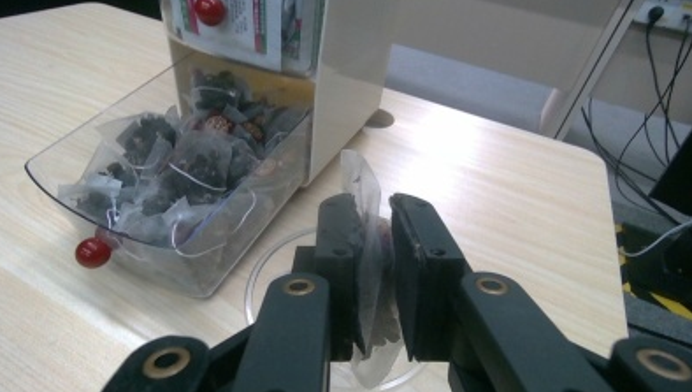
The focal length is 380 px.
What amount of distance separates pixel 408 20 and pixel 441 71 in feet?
2.416

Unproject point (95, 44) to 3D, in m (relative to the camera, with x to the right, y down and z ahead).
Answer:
(-0.328, -0.198, 0.490)

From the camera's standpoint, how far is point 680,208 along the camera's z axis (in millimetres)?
1269

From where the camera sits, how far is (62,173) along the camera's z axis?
22.9 cm

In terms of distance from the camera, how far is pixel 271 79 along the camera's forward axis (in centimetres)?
28.4

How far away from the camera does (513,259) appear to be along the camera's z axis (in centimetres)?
29.2

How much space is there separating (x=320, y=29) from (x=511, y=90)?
2103 mm

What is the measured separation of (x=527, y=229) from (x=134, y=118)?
1.032 feet

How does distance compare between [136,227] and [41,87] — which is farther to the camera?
[41,87]

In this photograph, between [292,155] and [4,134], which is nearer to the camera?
[292,155]

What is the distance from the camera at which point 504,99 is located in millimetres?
2006

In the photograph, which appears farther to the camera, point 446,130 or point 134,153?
point 446,130

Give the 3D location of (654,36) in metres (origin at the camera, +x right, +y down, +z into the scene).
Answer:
(0.965, -0.501, 1.215)

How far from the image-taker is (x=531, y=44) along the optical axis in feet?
4.359

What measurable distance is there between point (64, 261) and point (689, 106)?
5.635 ft

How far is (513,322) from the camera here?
0.200ft

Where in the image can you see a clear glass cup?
(273, 262)

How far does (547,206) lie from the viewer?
346 millimetres
